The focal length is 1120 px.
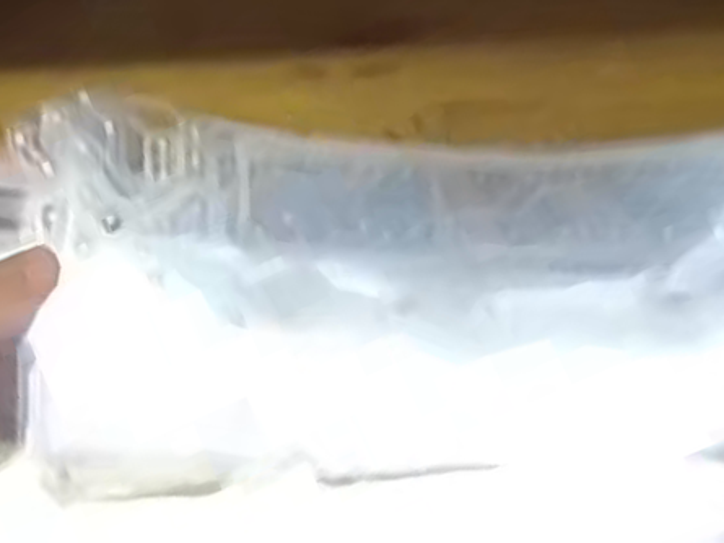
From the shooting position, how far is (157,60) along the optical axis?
49.9 cm

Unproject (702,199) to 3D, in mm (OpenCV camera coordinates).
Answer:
(126, -28, 439)

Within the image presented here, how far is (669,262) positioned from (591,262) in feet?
0.093

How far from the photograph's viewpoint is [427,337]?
408 millimetres

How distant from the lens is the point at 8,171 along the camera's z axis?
35.2 centimetres

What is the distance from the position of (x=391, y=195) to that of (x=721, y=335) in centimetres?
12.7

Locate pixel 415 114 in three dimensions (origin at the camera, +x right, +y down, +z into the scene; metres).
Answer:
(0.022, -0.067, 0.483)

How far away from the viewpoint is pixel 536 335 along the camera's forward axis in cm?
41.5

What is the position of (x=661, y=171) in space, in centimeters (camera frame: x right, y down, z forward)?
(11.2, -3.9, 44.3)

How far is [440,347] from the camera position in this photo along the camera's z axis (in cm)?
40.8

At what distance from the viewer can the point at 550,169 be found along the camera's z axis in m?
0.439

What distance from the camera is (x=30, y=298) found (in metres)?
0.331

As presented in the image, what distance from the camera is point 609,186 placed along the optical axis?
43.9 cm

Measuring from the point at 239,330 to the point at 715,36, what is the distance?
296mm

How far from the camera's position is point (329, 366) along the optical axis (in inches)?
15.58

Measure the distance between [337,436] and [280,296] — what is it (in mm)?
52
